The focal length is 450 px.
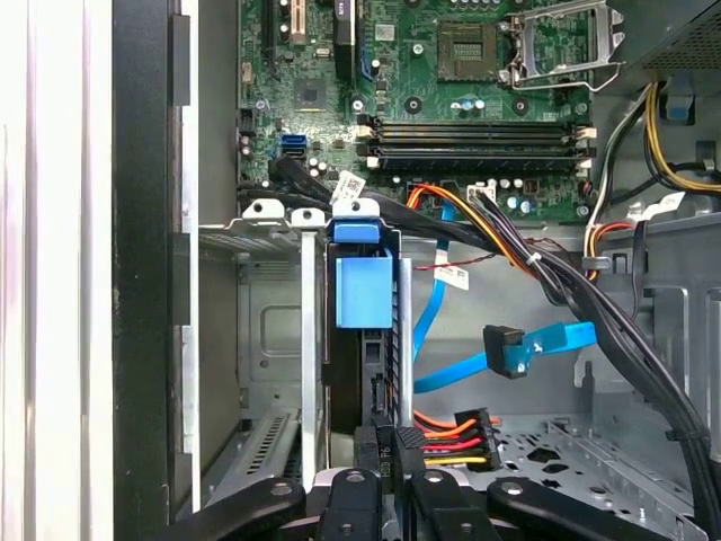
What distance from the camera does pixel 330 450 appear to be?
172mm

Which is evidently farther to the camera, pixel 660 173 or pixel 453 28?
pixel 453 28

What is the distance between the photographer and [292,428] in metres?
0.278

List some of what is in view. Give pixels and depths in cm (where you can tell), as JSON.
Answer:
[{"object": "disk", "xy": [362, 293], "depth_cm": 16.7}, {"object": "loose blue data cable", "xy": [513, 352]}, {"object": "red-orange-yellow power plug", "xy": [456, 435], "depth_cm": 17.8}, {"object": "metal drive cage", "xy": [275, 339], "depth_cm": 32.4}]

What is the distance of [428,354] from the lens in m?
0.329

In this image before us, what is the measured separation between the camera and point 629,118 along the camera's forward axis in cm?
30.4

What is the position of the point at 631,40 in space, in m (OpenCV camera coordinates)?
(0.172, -0.148, 0.278)

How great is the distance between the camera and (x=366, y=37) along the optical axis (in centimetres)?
31.2

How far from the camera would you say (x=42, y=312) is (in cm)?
32.4

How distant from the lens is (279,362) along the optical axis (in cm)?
32.3

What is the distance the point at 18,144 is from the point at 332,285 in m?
0.302

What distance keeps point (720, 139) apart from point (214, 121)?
355 mm

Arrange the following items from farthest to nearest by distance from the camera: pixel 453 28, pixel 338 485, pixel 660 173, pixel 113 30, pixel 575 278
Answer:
pixel 453 28 → pixel 660 173 → pixel 575 278 → pixel 113 30 → pixel 338 485

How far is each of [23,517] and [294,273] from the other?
266 mm

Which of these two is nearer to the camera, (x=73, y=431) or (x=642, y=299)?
(x=642, y=299)

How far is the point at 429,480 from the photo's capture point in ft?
0.373

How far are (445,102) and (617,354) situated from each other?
19.9cm

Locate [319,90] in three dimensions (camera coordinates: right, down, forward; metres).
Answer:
(-0.027, -0.129, 0.311)
